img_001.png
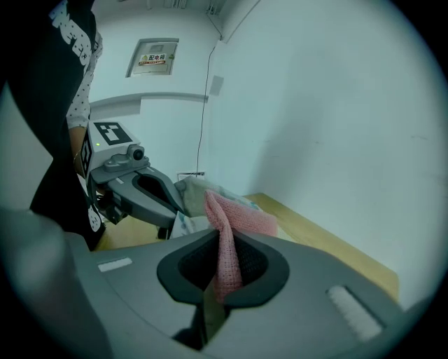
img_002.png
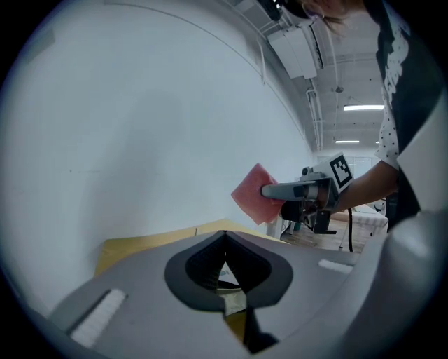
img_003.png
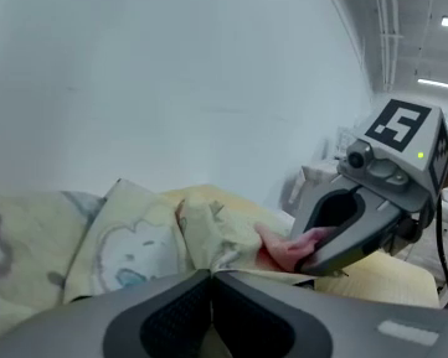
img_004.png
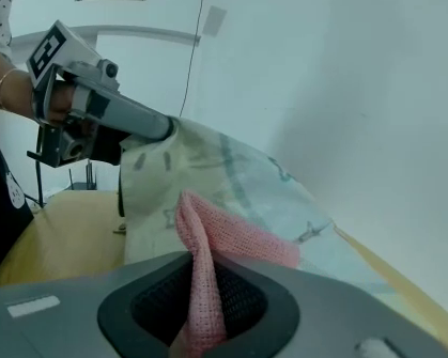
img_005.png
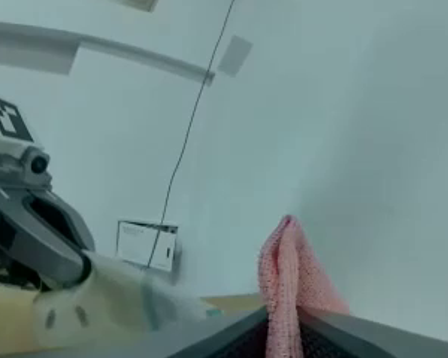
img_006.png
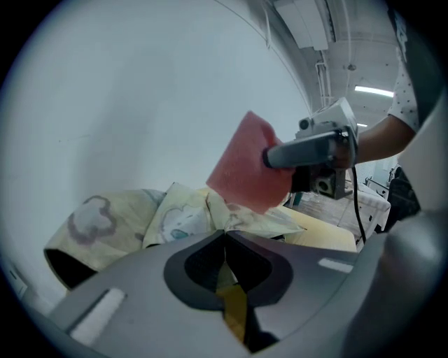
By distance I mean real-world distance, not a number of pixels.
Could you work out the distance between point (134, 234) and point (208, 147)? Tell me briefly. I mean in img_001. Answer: Point (134, 234) and point (208, 147) sit about 98.5 cm from each other.
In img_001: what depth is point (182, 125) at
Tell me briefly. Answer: The distance between the lens and point (182, 125) is 93.2 cm.
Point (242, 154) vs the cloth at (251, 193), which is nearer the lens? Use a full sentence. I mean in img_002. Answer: Of point (242, 154) and the cloth at (251, 193), the lower depth value goes to the cloth at (251, 193).
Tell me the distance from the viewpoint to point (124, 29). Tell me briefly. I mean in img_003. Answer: Measured from the camera, point (124, 29) is 31.1 cm away.
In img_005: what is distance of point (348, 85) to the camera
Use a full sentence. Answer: From where the picture was taken, point (348, 85) is about 41.2 cm away.
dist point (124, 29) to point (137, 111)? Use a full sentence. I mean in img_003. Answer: In the real scene, point (124, 29) and point (137, 111) are separated by 19.5 cm, point to point.
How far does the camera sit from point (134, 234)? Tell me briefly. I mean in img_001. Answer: The distance from the camera to point (134, 234) is 20.4 cm.
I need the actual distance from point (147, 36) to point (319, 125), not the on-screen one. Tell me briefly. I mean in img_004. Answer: The distance of point (147, 36) from point (319, 125) is about 108.3 cm.
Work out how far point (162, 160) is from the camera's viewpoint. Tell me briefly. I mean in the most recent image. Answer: Point (162, 160) has a depth from the camera of 37.4 cm.
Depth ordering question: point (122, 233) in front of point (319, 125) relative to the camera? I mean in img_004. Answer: yep
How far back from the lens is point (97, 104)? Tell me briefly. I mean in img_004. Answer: In camera coordinates, point (97, 104) has a depth of 11.0 cm.
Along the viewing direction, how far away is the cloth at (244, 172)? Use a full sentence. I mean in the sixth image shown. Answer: From where the picture was taken, the cloth at (244, 172) is about 11.8 cm away.
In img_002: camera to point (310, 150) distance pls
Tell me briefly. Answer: The picture puts point (310, 150) at a depth of 344.7 cm.
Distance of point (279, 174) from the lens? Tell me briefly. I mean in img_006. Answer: The distance from the camera to point (279, 174) is 11.7 cm.
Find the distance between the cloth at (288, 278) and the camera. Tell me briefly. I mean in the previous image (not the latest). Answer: The cloth at (288, 278) is at a depth of 9.5 cm.
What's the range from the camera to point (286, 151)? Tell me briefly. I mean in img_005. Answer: The distance between the lens and point (286, 151) is 57.6 cm.
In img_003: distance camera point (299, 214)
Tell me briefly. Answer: Point (299, 214) sits 19.6 cm from the camera.
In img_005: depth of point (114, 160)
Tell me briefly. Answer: From the lens, point (114, 160) is about 105.9 cm away.
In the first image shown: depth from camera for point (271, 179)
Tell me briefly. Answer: The camera's distance to point (271, 179) comes out to 45.6 cm.
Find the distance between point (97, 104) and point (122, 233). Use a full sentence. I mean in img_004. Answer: A straight line from point (97, 104) to point (122, 233) would be 19.3 cm long.
